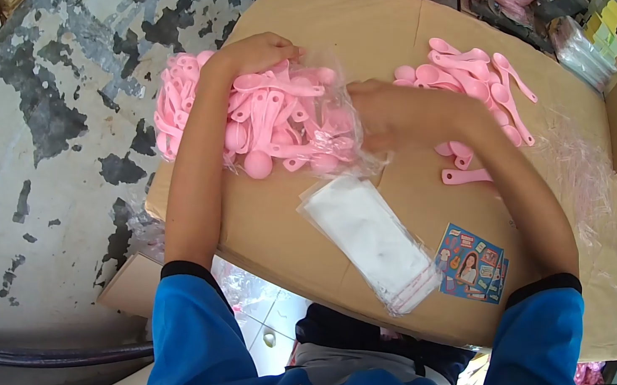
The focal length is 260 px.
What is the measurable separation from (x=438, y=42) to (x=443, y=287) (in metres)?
0.378

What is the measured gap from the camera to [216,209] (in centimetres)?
29.7

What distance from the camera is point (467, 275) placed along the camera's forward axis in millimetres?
259

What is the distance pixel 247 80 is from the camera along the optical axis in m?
0.292

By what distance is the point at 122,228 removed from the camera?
831mm

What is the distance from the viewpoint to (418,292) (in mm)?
263

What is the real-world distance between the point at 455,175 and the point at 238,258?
301 mm

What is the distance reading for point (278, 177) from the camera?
335 millimetres

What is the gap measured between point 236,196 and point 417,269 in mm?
246

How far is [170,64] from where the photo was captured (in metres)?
0.367

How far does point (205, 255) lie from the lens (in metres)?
0.288

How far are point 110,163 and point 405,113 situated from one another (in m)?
0.906

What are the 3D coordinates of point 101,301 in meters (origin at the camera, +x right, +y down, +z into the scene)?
(-0.888, 0.482, 0.774)

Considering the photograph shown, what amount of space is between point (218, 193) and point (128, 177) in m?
0.757

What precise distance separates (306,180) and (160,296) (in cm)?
22.5

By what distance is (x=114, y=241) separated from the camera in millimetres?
801

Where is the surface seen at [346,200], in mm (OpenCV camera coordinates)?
(46, 9, 310)

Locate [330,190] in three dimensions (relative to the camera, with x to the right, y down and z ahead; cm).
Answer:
(2.7, -0.2, 31.9)
